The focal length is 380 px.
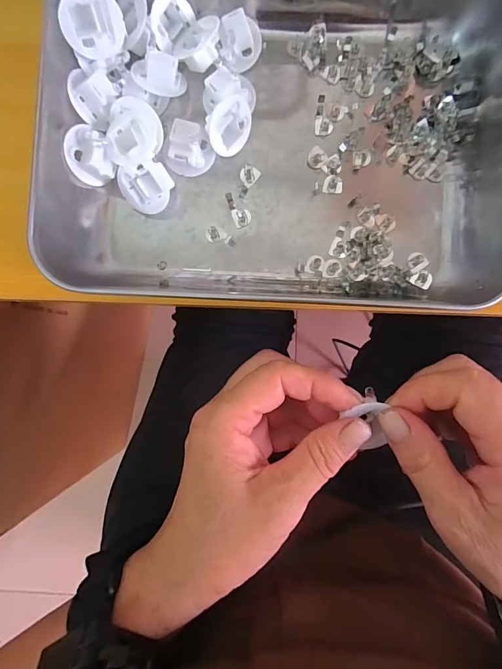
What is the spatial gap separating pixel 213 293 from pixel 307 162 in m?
0.10

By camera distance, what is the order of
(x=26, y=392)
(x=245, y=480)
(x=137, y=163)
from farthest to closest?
(x=26, y=392) > (x=137, y=163) > (x=245, y=480)

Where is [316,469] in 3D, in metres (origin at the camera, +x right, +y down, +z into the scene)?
(0.030, 0.060, 0.170)

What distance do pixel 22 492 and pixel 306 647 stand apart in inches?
14.27

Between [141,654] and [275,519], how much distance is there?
0.08m

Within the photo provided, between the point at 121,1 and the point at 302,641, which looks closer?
the point at 302,641

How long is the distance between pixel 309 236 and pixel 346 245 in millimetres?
23

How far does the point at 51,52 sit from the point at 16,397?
29.3 cm

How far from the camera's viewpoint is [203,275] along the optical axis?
0.24 m

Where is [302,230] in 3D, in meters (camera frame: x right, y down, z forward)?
(0.032, -0.065, 0.238)

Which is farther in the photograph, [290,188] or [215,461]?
[290,188]

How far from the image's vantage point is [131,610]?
168 millimetres

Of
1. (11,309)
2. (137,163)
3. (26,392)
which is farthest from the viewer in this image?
(26,392)

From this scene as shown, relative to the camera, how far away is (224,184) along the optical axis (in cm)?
24.3

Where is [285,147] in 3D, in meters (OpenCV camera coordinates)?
(0.022, -0.118, 0.240)

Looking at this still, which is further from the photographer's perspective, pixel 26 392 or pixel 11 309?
pixel 26 392

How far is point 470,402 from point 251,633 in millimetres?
153

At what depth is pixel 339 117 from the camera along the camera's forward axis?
0.794ft

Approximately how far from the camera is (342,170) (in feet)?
0.79

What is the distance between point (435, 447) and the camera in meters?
0.17

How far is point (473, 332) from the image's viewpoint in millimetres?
372

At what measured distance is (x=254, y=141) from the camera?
241 millimetres

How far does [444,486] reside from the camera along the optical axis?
167 millimetres
